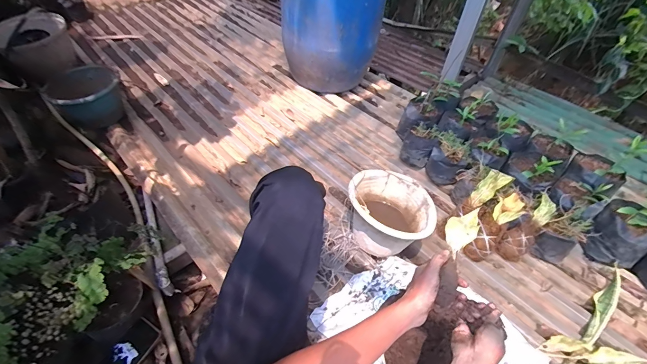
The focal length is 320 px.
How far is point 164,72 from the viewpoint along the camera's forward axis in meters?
1.499

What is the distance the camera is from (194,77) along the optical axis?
4.866 feet

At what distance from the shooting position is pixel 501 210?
900mm

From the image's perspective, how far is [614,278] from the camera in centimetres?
90.5

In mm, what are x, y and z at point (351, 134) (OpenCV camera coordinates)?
(116, -198, 1330)

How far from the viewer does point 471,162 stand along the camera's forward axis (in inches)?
43.06

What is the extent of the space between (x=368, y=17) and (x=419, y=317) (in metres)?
1.160

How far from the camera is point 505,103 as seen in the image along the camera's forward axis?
1.529 meters

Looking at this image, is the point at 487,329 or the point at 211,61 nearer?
the point at 487,329

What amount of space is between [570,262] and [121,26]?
227.2 centimetres

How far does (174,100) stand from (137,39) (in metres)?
0.574

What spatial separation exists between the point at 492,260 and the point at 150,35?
1883 millimetres

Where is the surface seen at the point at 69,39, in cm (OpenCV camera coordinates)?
(-101.7, -57.0, 127.0)

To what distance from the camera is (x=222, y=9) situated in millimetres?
2109

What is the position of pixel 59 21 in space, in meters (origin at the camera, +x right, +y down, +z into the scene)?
(-1.050, -0.639, 1.261)

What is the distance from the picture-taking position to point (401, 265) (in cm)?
85.0

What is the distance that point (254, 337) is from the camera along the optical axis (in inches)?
16.45

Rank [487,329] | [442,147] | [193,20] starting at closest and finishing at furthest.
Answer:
[487,329] < [442,147] < [193,20]

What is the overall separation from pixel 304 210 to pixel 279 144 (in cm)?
81.2

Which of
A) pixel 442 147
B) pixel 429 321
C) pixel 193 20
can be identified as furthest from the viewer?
pixel 193 20

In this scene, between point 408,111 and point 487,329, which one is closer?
point 487,329

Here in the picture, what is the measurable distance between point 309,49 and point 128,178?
0.880 metres

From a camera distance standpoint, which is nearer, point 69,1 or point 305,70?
point 305,70
